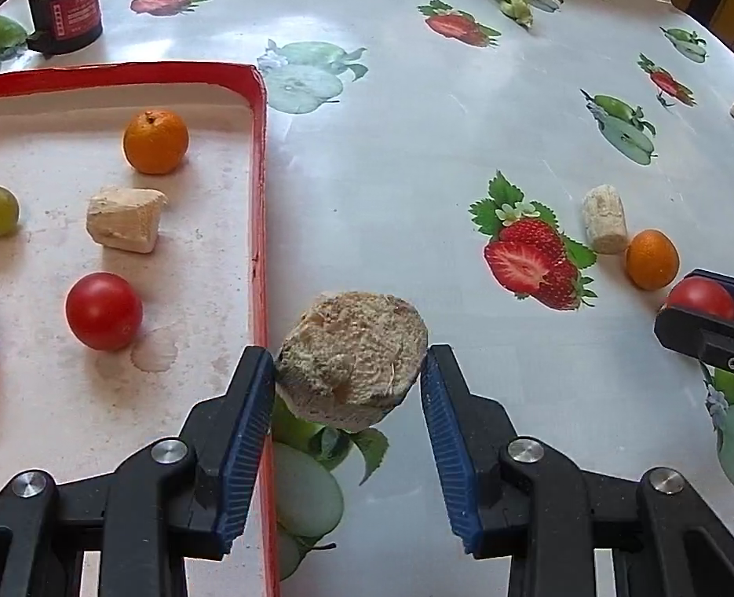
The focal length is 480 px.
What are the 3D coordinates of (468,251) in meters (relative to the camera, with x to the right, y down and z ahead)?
(0.052, -0.024, 0.247)

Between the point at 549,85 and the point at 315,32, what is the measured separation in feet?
0.65

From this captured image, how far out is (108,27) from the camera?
1.006ft

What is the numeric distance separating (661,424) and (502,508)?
19.1 cm

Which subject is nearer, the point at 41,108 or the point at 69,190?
the point at 69,190

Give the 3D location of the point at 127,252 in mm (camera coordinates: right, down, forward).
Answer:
(-112, -19, 206)

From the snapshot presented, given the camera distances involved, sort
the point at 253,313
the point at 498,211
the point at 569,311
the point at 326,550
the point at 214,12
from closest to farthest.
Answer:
the point at 326,550 < the point at 253,313 < the point at 569,311 < the point at 498,211 < the point at 214,12

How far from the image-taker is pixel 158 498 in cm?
6.9

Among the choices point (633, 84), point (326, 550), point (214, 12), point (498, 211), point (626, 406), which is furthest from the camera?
point (633, 84)

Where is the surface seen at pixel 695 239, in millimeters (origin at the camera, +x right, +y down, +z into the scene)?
(240, -34, 292)

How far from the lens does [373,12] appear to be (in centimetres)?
36.8

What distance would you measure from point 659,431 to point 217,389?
21.3 cm

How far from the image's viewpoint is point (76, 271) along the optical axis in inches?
7.71

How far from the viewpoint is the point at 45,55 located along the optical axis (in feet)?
0.91

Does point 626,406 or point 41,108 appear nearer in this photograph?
point 626,406

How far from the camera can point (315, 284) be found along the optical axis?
0.22 metres

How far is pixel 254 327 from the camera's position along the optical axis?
184 millimetres

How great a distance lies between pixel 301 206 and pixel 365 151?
5.8cm

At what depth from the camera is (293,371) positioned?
0.11 meters

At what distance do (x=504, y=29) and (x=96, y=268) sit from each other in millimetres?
408

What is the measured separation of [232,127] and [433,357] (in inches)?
8.05

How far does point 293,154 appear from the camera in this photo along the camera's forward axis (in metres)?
0.26
